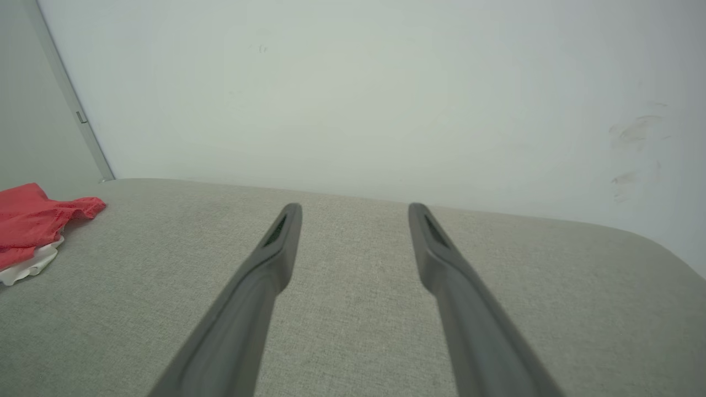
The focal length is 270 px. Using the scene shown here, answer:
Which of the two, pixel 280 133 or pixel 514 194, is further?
pixel 280 133

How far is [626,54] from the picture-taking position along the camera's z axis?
0.433m

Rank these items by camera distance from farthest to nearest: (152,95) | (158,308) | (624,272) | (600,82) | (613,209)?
(152,95) > (613,209) > (600,82) > (624,272) > (158,308)

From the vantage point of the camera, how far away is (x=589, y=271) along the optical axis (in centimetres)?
31.2

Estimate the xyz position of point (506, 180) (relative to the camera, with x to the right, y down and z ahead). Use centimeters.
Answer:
(33.4, -3.2, 57.8)

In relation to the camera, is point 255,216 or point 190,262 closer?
point 190,262

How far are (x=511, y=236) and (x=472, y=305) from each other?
369 millimetres

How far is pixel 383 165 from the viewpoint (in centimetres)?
63.4

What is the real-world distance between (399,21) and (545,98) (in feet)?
1.016

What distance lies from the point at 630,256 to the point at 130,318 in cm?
60.4

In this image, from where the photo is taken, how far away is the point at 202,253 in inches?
13.43

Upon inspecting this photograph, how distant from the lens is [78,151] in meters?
0.807

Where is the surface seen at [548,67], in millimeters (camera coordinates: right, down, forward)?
(354, -229, 472)

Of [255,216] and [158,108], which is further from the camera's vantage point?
[158,108]

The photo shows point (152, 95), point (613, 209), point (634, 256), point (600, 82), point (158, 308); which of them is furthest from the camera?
point (152, 95)

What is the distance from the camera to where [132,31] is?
644mm

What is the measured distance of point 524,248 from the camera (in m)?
0.351

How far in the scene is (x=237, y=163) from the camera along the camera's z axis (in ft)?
2.426

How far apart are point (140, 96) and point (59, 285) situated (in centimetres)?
61.6

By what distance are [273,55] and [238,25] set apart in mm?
99

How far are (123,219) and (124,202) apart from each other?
79mm

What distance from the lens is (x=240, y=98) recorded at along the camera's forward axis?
25.62 inches

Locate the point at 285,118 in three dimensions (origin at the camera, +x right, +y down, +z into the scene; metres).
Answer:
(-0.156, -0.183, 0.644)
